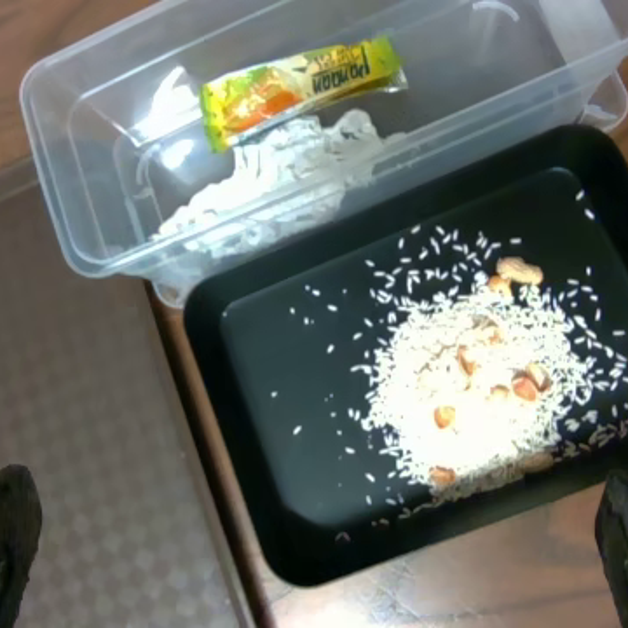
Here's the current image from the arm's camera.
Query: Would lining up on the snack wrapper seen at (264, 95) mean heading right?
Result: No
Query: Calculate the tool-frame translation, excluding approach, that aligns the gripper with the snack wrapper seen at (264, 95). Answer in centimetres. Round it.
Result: The gripper should go 3cm left and 5cm up.
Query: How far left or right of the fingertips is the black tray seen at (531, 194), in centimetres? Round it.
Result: Probably 14cm right.
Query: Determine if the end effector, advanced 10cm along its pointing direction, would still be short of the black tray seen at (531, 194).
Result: Yes
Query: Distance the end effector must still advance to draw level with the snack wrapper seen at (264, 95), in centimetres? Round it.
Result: Close to 32cm.
